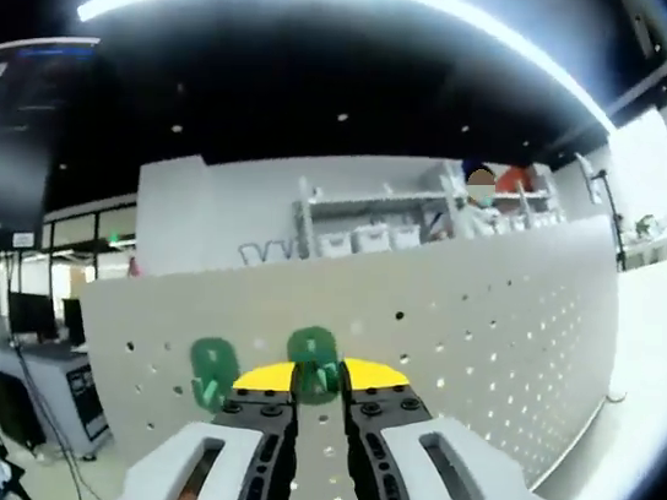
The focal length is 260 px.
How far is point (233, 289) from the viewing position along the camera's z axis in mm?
123

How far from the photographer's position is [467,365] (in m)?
0.148

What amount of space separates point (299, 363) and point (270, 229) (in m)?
2.633

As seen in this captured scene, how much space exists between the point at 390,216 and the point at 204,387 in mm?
2953

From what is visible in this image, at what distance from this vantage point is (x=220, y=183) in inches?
102.97

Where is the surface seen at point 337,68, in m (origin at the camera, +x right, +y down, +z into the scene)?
(0.061, -1.494, 1.771)

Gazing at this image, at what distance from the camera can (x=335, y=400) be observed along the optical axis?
0.412 feet

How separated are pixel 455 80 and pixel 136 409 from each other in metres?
2.893

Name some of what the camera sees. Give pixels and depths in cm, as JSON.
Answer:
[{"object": "green hook", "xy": [312, 365], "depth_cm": 11.9}, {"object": "white pegboard", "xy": [508, 319], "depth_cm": 16.3}]

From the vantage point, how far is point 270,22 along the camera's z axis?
4.078 ft

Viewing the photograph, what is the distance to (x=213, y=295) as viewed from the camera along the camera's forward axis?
0.120m

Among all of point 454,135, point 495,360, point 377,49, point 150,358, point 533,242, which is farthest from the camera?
point 454,135

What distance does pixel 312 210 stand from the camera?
2332 mm

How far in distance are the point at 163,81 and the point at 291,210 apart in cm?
183.6

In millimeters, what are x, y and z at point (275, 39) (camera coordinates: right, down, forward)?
(-394, -1523, 1401)

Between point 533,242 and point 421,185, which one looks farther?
point 421,185

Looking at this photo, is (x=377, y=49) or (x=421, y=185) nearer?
(x=377, y=49)

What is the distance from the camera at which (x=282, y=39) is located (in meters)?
1.416
